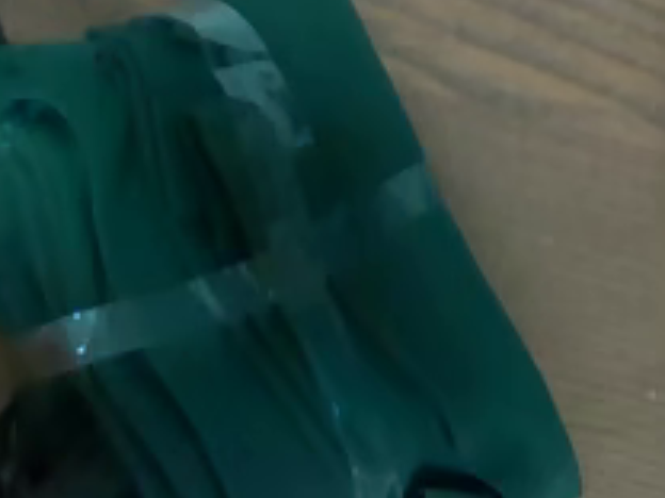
From where this photo was taken, how far away is the spot at (570, 250)? 33 cm
What distance separates the spot at (426, 43) from the camera? 34 cm
Check: the spot at (43, 422) nearer than 17 cm to camera? no
Between the spot at (382, 448) and the spot at (570, 250), what's the distance? 11 cm
How far back from the lens is the spot at (382, 448)? 25 cm
Need to know the nearer one: the spot at (177, 461) or the spot at (513, 445). the spot at (177, 461)
